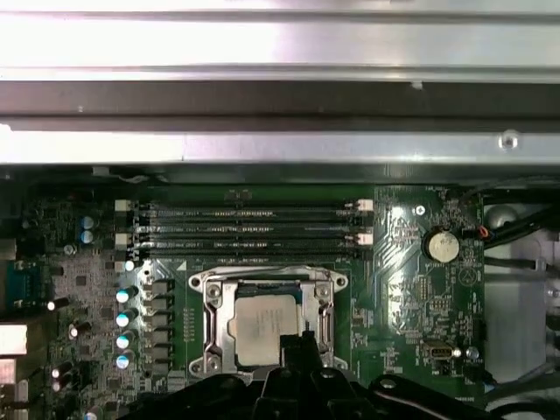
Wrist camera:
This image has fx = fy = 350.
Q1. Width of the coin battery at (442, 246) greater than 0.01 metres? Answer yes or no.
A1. yes

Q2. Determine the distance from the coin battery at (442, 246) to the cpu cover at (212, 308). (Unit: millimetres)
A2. Around 152 millimetres, point to point.

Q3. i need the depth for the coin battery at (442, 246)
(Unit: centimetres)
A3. Maybe 22.2 centimetres.

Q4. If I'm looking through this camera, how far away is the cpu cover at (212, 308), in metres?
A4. Estimated at 0.220 metres.

